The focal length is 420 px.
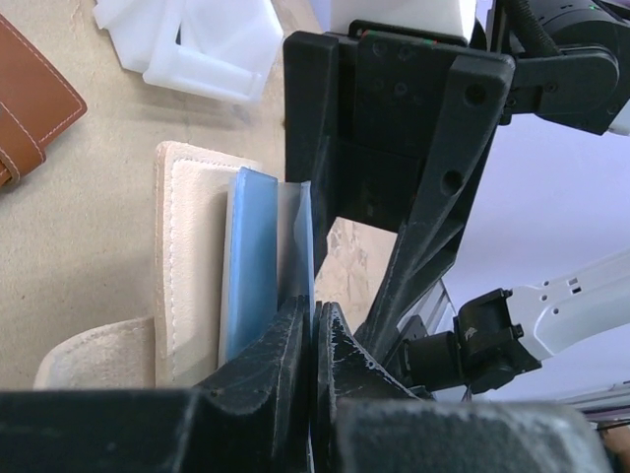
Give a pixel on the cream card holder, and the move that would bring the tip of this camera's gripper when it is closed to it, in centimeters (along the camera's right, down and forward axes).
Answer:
(187, 258), offset (-3.4, -2.0, -3.3)

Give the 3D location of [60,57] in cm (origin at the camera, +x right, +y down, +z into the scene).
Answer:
(-15.3, -10.8, 26.2)

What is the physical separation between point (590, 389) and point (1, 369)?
81.4cm

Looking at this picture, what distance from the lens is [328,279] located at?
44.1 cm

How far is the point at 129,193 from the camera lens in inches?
10.60

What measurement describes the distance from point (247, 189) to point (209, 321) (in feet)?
0.13

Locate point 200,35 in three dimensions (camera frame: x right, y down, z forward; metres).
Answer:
(-0.104, -0.181, 0.389)

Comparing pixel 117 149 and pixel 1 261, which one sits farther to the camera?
pixel 117 149

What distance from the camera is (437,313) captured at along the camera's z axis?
682mm

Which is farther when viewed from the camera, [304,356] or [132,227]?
[132,227]

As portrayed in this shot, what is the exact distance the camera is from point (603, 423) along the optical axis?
0.68 metres

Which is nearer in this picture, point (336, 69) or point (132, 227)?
point (336, 69)

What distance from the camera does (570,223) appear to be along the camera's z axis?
0.65m

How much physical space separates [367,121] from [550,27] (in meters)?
0.12

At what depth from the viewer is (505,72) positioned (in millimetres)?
139

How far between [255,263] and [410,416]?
0.322 feet

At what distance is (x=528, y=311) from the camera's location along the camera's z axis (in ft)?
1.34

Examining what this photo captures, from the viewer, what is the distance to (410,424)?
31mm
